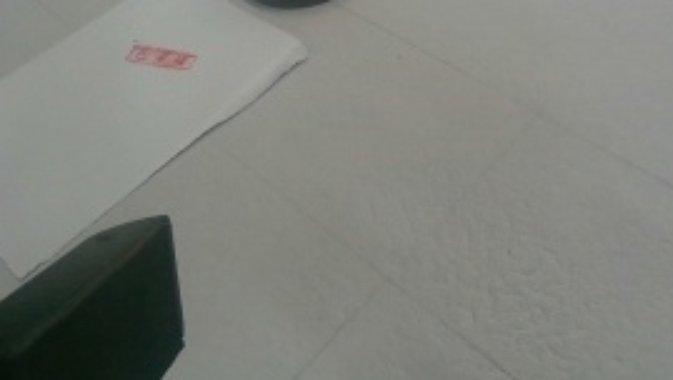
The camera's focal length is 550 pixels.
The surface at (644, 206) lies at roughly 18.3 cm from the camera.
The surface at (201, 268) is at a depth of 20.3 cm.
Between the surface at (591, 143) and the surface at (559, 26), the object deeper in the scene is the surface at (559, 26).
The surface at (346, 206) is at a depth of 20.6 cm.
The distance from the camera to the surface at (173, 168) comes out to 23.0 cm.
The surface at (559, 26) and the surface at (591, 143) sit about 6.6 cm from each other.
